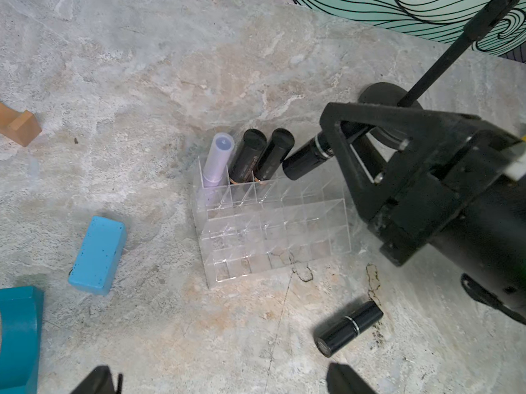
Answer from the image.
<question>As seen from the camera, a string stretched from the teal curved block @ <15, 380> to the gripper would run in which direction, left or right?</question>
<answer>right</answer>
<question>Which direction, right or left in the image, do you nudge the teal curved block @ <15, 380> to move it nearer the pale lavender tube @ <223, 144>?</question>
<answer>right</answer>
<question>Cutting the print down the middle and keeping only the right piece, would you still have most of the light blue block @ <92, 273>?</question>
<answer>no</answer>
<question>Suppose a light puff of air blows the pale lavender tube @ <223, 144> slightly toward the camera's left. Do the pale lavender tube @ <223, 144> and the light blue block @ <92, 273> end up further apart or closer together?</question>
<answer>closer together</answer>
<question>If a level laser beam moves downward across the image from its top, which of the pale lavender tube @ <223, 144> or the teal curved block @ <15, 380> does it cross first?</question>
<answer>the pale lavender tube</answer>
